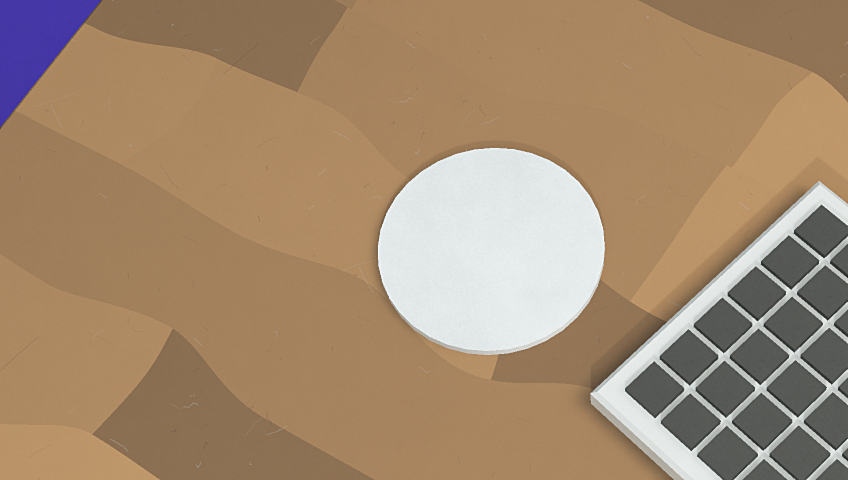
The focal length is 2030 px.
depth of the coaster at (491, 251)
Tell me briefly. The range from the camera to the coaster at (491, 251) is 32.5 inches.
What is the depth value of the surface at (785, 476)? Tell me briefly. The surface at (785, 476) is at a depth of 29.9 inches.
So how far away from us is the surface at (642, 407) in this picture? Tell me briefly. The distance between the lens and the surface at (642, 407) is 30.6 inches.
